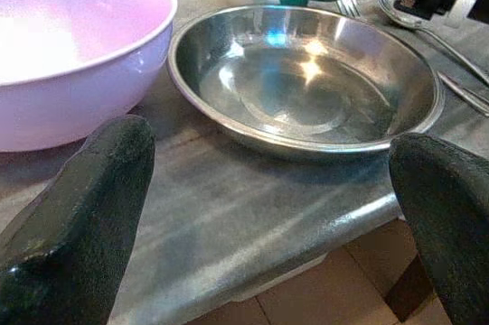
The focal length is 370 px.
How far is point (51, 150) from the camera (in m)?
0.180
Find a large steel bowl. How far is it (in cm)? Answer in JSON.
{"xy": [304, 83], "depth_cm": 24.0}
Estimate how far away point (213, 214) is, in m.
0.161
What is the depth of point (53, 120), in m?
0.143
